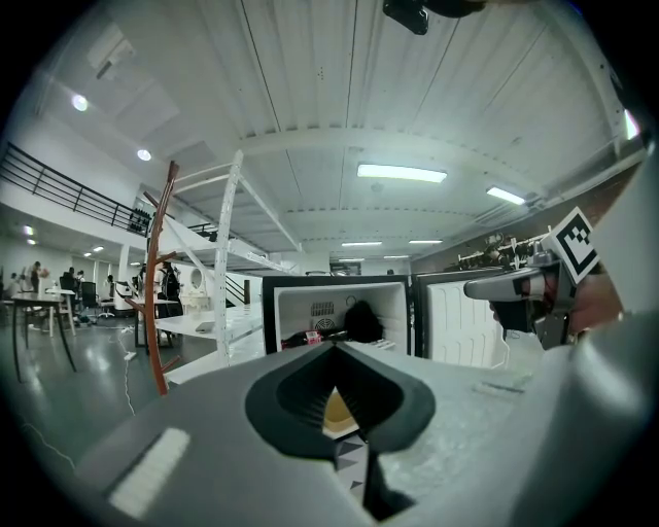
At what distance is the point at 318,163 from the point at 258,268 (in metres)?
1.65

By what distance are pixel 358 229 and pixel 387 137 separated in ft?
9.87

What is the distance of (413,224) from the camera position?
13.248ft

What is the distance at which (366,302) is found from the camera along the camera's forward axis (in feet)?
1.94

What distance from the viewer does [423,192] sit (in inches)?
102.43

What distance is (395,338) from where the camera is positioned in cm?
45.4

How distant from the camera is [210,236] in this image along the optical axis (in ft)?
17.95

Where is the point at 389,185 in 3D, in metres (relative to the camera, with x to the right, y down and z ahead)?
(1.037, -1.387, 2.444)

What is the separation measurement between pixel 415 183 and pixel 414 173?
0.91 meters

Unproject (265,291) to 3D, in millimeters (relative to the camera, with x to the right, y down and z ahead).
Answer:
(-124, 51, 280)

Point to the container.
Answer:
(338,411)

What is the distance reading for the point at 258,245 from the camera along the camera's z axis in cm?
217.2

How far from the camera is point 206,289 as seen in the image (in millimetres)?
3387

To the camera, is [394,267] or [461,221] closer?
[461,221]

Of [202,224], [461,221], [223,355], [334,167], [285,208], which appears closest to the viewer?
[223,355]

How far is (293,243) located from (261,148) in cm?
126.4

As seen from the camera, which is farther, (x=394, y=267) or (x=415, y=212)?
(x=394, y=267)

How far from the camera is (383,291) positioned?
515mm
